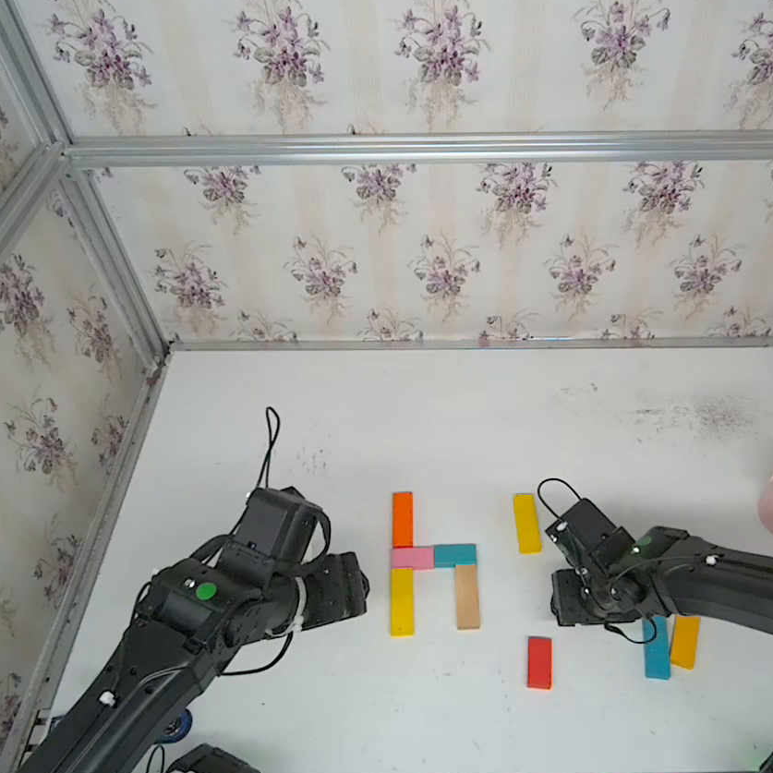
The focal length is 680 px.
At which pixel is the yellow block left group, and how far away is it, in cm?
(403, 581), 93.3 cm
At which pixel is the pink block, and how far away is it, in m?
(401, 555), 0.968 m
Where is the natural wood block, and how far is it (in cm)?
(468, 585), 92.5 cm
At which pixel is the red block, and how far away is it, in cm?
(538, 649), 86.9 cm
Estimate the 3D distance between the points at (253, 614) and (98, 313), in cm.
76.7
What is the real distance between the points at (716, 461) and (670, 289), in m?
0.317
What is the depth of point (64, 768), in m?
0.428
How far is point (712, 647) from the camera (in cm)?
87.1
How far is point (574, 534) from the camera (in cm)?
73.3
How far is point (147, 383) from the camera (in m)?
1.228
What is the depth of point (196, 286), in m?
1.165
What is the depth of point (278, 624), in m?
0.623
